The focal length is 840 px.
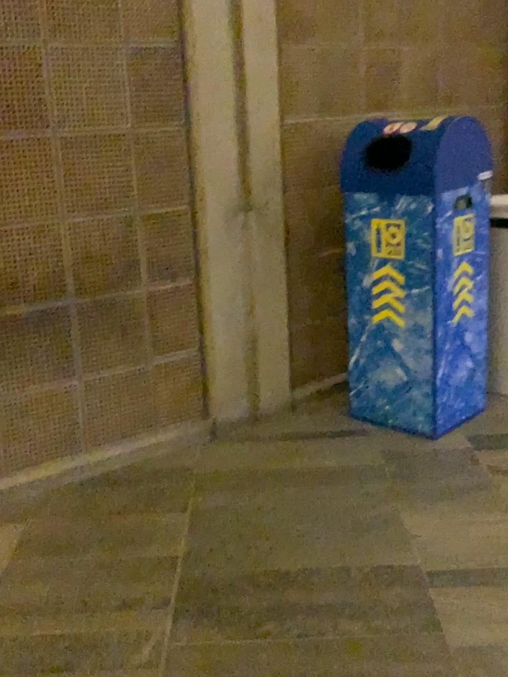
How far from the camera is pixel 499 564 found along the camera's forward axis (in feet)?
6.79

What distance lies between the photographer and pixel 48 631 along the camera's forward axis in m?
1.91

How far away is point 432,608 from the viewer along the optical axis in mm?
1915

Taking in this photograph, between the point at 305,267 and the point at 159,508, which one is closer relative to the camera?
the point at 159,508

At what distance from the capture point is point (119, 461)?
9.06 feet

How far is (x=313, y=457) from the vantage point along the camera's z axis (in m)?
2.77

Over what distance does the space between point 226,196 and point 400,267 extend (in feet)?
2.06

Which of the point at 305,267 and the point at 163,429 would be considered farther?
the point at 305,267

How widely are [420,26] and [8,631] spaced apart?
8.85ft

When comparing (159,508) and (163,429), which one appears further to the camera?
(163,429)

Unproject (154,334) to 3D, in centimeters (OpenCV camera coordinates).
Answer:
(-32, -1, 279)

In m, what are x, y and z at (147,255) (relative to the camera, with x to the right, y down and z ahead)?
(-0.34, -0.27, 2.71)

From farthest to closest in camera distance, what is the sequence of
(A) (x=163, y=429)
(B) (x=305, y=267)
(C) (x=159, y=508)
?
(B) (x=305, y=267), (A) (x=163, y=429), (C) (x=159, y=508)

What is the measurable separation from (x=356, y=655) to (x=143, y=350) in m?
1.31

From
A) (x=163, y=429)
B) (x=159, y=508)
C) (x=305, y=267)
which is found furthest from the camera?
(x=305, y=267)

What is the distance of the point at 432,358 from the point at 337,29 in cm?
126

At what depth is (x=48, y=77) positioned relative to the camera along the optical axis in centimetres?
241

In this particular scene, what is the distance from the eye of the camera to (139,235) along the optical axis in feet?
8.79

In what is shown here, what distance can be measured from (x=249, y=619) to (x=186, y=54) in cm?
171

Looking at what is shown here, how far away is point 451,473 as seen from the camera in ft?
8.50

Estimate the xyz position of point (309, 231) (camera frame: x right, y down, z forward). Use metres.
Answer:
(0.20, -0.39, 3.10)

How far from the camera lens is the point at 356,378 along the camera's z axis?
3032mm

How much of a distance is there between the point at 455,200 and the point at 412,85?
0.88 m
